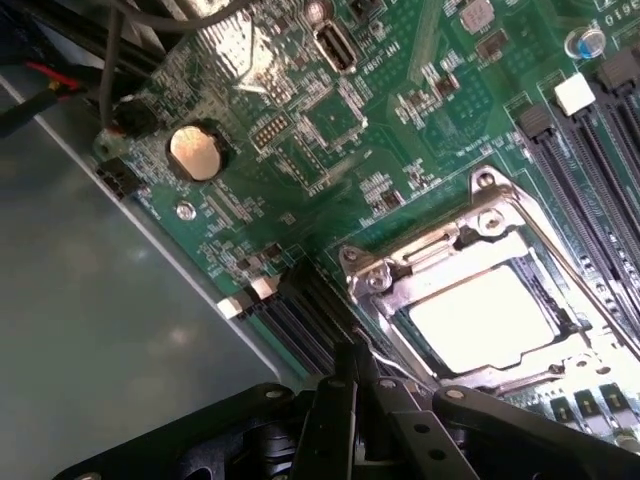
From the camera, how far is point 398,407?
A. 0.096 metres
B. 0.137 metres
A. 0.096 metres
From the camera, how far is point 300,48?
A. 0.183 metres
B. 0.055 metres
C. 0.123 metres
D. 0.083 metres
C. 0.123 metres
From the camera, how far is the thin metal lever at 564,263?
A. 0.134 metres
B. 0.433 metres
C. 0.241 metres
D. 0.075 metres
A. 0.134 metres
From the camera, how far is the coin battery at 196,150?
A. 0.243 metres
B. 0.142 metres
B. 0.142 metres
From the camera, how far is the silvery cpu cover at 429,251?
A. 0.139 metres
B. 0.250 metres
A. 0.139 metres
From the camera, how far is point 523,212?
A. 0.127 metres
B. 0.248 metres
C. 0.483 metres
A. 0.127 metres
